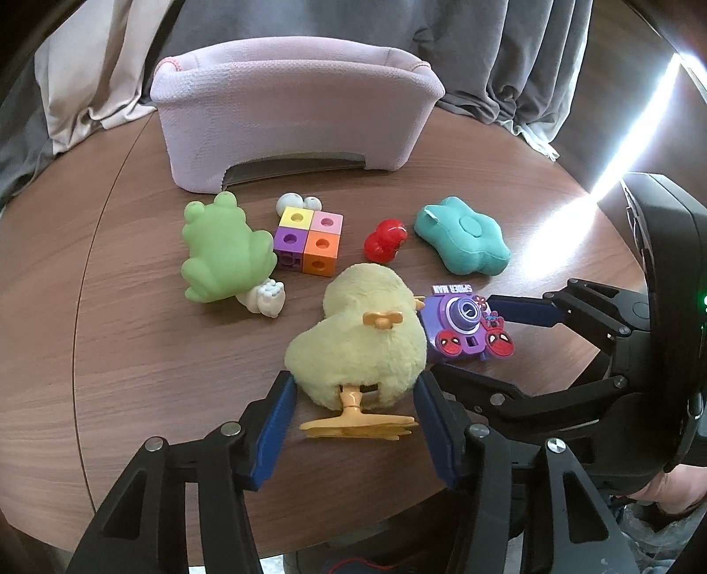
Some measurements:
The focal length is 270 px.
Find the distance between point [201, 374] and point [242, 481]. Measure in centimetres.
8 cm
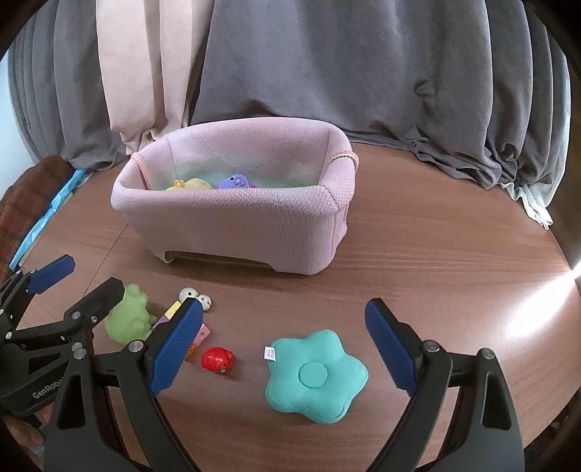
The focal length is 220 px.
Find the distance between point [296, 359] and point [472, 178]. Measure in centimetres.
50 cm
